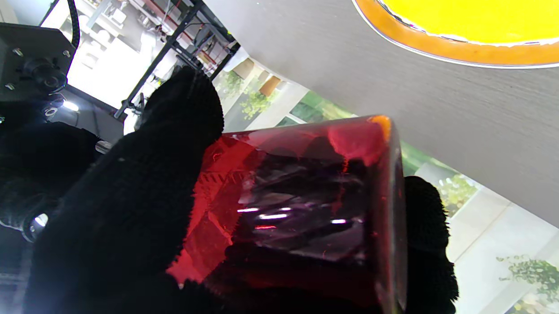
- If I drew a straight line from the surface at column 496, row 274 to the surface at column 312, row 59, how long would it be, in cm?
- Just about 48.7 cm.
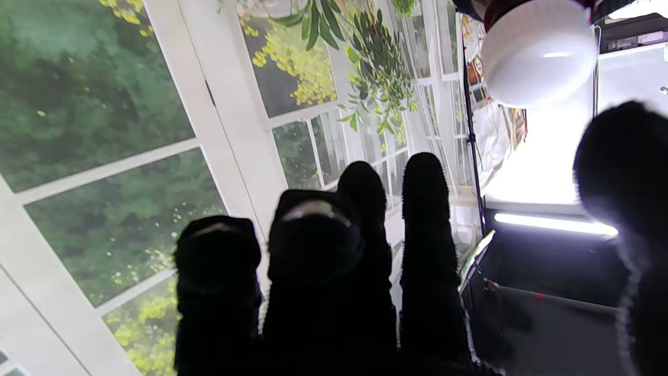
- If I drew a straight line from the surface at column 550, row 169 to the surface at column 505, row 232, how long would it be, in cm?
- Just about 91.2 cm.
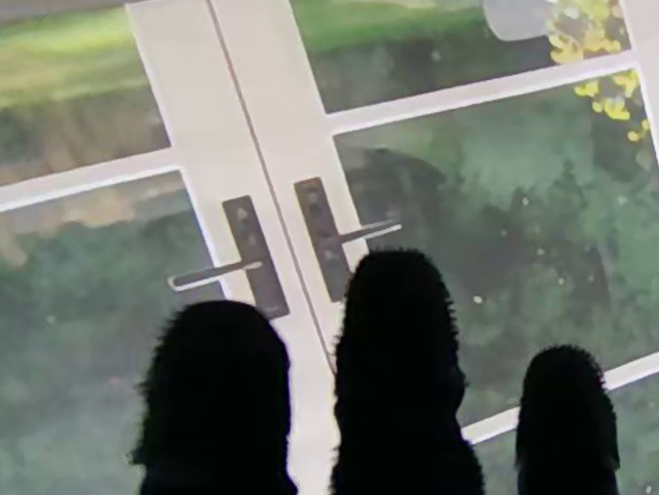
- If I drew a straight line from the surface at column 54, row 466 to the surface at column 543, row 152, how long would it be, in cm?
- Just about 34.1 cm.
